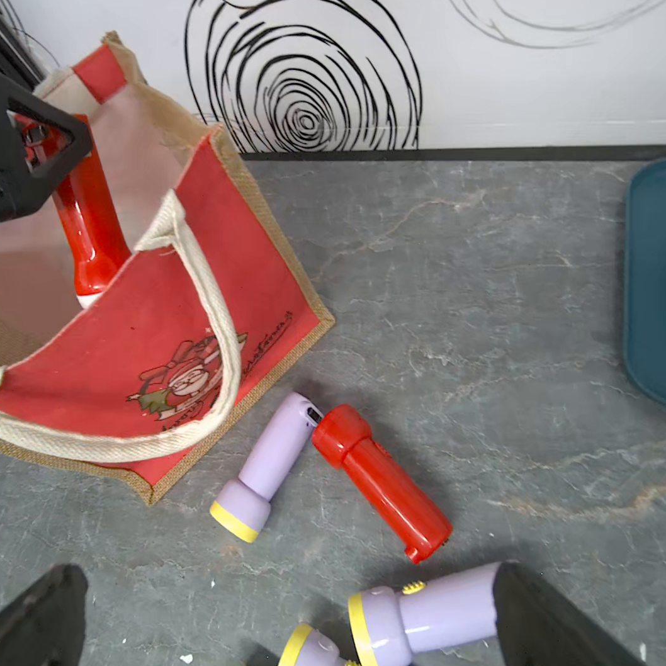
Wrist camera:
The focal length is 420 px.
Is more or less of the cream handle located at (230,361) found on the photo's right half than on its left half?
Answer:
less
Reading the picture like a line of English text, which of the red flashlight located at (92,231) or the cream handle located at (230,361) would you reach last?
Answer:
the cream handle
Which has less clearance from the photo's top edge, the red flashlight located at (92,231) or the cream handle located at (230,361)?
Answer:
the red flashlight
